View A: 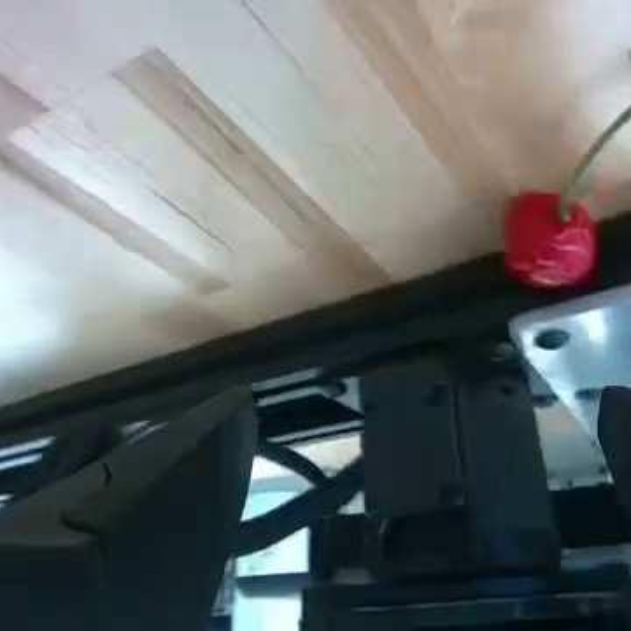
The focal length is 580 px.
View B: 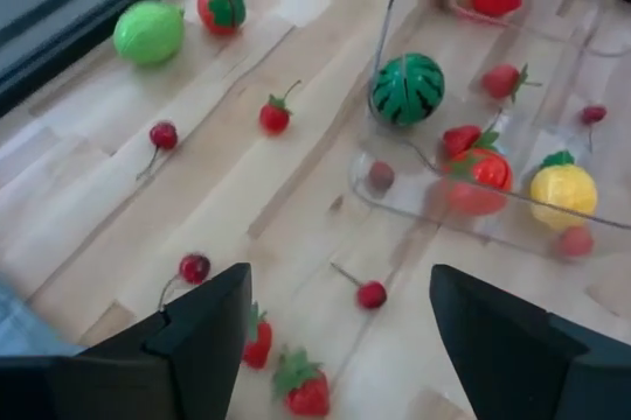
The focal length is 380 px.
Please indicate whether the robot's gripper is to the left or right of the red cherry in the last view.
right
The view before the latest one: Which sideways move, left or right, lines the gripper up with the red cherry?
right
